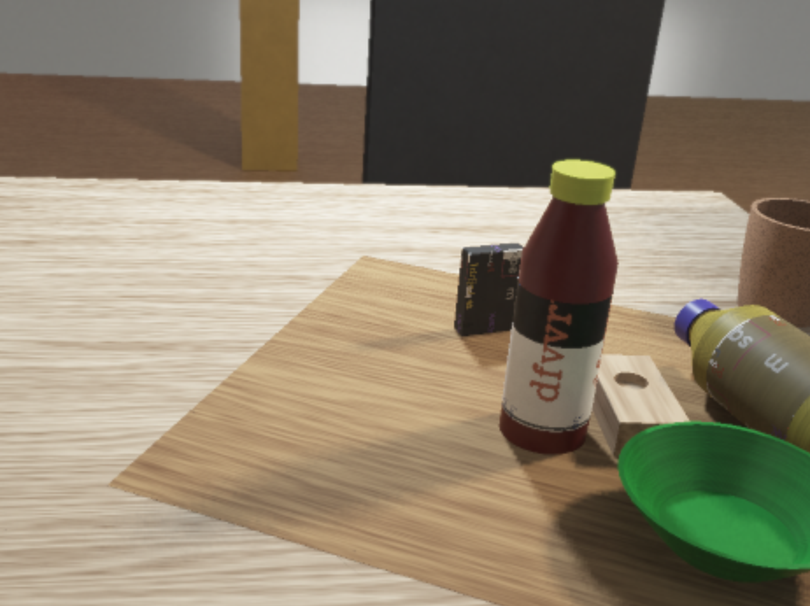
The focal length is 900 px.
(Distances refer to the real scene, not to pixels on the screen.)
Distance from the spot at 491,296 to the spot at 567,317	15.1 centimeters
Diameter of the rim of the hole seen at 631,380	2.0 centimeters
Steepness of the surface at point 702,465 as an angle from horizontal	49 degrees
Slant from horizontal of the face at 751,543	0 degrees
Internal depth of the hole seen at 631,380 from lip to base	0.6 centimeters
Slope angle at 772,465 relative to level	51 degrees
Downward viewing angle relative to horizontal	25 degrees
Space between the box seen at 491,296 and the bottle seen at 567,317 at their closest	9.1 centimeters
